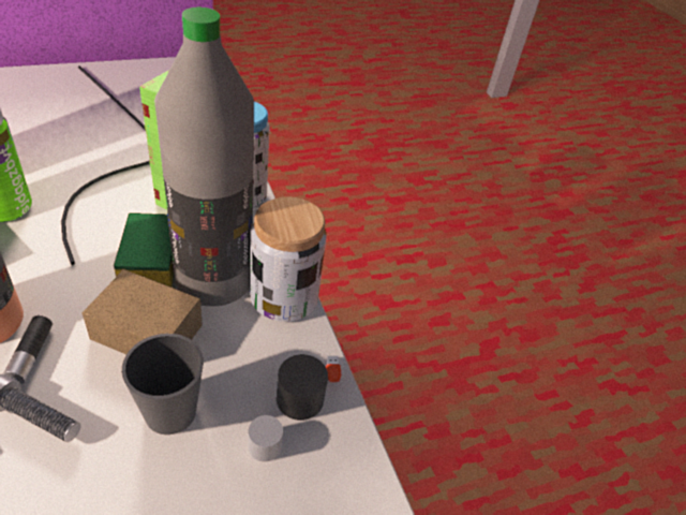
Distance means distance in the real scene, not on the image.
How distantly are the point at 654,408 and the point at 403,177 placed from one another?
38.87 inches

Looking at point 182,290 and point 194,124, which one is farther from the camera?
point 182,290

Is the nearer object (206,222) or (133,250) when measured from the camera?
(206,222)

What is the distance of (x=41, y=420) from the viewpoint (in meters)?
0.53

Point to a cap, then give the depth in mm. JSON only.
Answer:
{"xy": [265, 438], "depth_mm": 538}

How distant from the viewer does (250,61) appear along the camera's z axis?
95.05 inches

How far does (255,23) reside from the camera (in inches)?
105.11

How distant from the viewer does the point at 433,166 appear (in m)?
2.04

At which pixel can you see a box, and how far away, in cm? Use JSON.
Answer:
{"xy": [139, 312], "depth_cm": 60.1}

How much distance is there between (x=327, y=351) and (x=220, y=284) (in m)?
0.14

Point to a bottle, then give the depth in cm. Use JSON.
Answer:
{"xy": [207, 164], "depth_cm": 53.9}

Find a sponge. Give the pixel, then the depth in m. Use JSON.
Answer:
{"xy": [146, 248], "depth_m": 0.676}

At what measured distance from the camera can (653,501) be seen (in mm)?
1266

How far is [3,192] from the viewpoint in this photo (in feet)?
2.29

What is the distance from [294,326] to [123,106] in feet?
1.61

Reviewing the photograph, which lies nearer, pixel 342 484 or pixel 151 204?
pixel 342 484

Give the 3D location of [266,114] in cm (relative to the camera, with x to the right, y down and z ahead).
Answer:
(-9.2, -17.3, 72.7)

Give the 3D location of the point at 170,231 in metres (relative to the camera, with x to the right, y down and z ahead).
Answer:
(-0.178, -0.027, 0.623)

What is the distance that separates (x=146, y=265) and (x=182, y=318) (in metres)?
0.09

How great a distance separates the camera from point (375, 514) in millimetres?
530

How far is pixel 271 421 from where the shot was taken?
551mm
